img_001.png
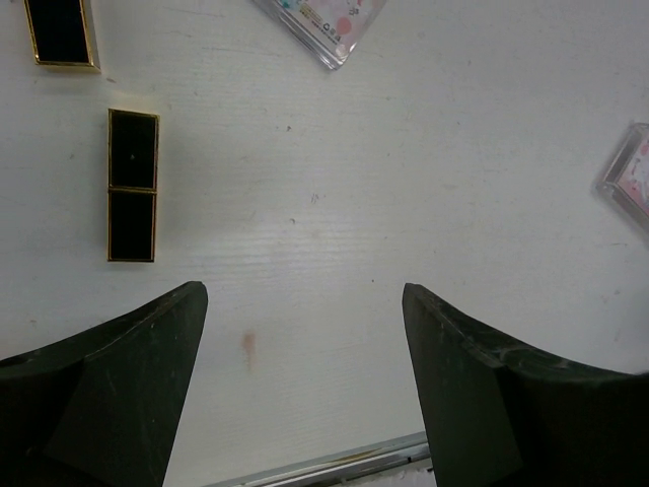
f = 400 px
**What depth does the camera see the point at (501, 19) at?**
26.4 centimetres

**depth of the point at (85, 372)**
7.4 centimetres

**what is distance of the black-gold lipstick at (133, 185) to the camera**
19.4 centimetres

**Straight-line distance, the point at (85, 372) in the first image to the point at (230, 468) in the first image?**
25.0 centimetres

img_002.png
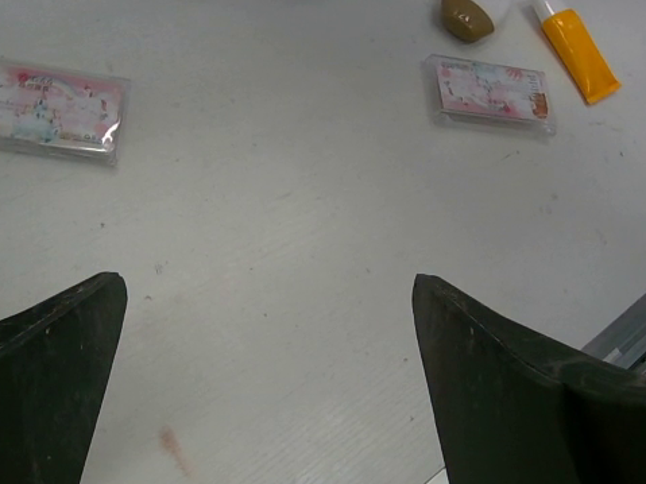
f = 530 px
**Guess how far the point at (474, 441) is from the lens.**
10.5 centimetres

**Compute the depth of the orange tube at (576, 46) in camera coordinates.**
50.4 centimetres

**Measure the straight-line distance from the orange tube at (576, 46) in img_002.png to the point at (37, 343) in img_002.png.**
54.0 centimetres

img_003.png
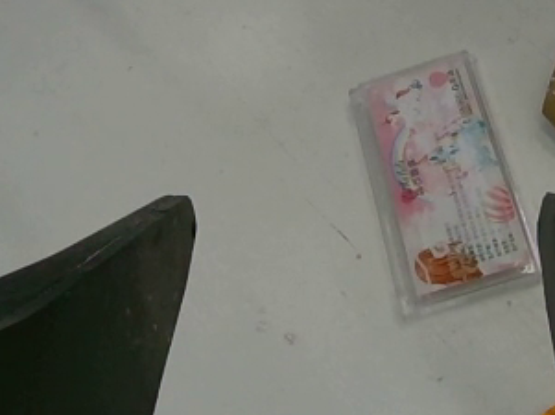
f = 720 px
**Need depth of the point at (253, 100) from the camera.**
39.2 centimetres

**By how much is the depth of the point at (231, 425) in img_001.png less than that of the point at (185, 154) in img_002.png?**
8.6 centimetres

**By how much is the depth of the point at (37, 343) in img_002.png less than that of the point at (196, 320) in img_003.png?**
26.7 centimetres

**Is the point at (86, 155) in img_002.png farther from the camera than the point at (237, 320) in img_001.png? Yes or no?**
yes

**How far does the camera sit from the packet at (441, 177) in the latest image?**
32.2 centimetres

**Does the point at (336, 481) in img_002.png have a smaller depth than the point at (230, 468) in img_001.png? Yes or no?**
no

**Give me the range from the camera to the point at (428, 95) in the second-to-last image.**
45.0 centimetres

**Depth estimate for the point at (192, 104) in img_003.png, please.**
40.7 centimetres

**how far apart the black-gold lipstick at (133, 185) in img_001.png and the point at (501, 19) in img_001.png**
25.6 centimetres

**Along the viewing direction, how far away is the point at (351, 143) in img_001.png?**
25.0 centimetres

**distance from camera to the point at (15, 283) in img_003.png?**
10.5 centimetres

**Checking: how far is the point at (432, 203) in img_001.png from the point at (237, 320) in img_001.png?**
15.7 centimetres

